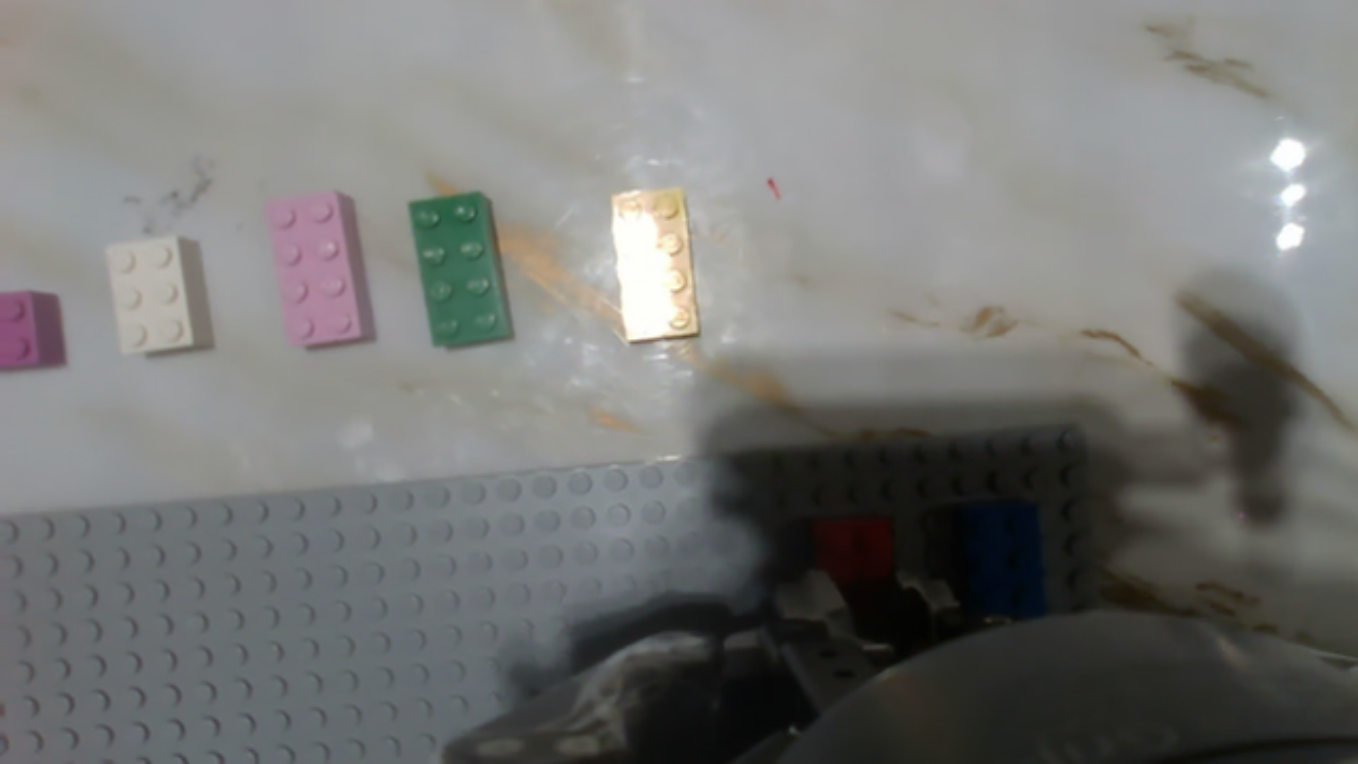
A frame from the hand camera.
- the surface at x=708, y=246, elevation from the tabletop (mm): 0
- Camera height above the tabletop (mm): 220
